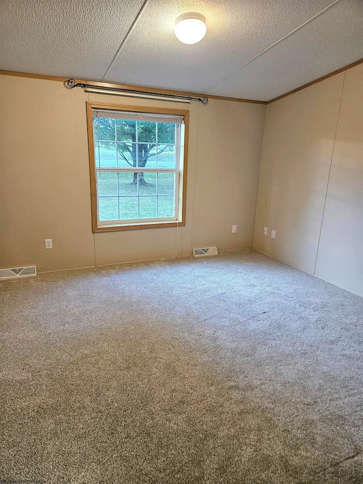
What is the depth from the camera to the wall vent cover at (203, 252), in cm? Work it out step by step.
Opposite edges: (192, 253), (217, 250)
True size across the view ≈ 37.4 cm
Size in the image = sqrt((217 - 192)^2 + (253 - 250)^2) = 25 px
Focal length ≈ 270 px
Depth = focal length * true size / size in the image = 270 * 37.4 / 25 = 403.9 cm
